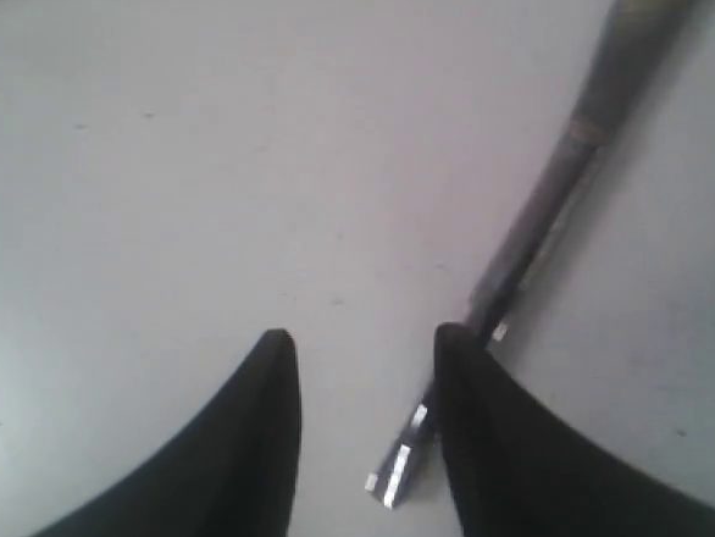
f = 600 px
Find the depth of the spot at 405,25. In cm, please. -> roughly 18.1 centimeters
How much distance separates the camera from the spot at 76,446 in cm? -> roughly 19.9 centimeters
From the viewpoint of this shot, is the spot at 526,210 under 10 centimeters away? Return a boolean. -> false
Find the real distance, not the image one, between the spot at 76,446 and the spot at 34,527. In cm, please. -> roughly 3.0 centimeters
